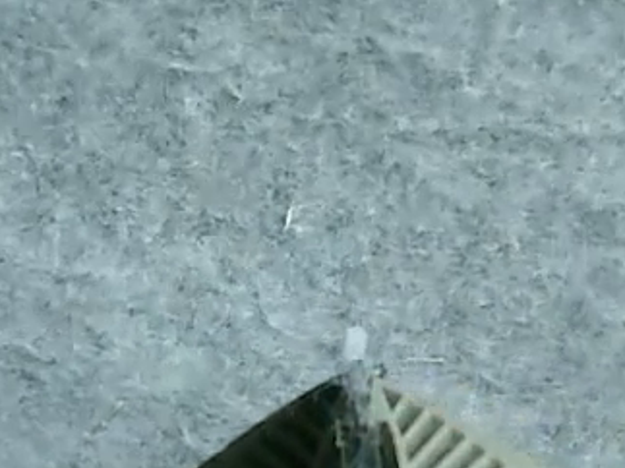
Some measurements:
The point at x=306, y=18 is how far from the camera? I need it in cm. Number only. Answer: 14.4
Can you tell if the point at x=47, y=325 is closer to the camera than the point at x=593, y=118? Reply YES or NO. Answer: NO
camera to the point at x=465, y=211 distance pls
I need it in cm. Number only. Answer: 15.0
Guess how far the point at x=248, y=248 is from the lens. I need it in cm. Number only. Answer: 15.7
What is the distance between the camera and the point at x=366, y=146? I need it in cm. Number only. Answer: 14.9
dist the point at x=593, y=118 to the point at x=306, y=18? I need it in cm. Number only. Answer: 5.0
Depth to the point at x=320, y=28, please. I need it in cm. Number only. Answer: 14.4
